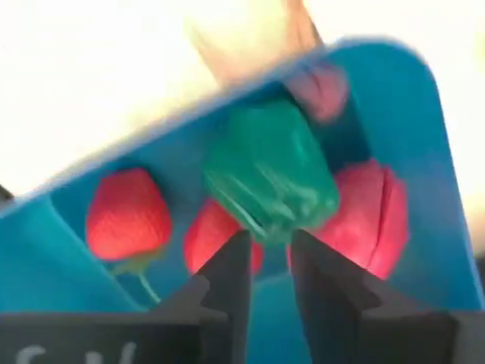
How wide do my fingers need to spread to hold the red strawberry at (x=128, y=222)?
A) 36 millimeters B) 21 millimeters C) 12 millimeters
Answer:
A
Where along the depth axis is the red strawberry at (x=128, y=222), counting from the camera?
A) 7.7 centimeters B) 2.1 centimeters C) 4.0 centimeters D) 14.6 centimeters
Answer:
D
